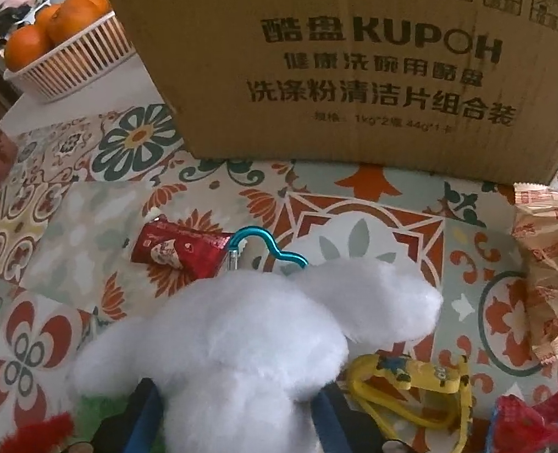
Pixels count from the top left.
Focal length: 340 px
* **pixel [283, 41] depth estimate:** 135 mm
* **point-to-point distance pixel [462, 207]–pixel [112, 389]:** 196 mm
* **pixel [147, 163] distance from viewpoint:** 239 mm
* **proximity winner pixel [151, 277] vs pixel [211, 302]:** pixel [211, 302]
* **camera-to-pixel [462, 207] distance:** 174 mm
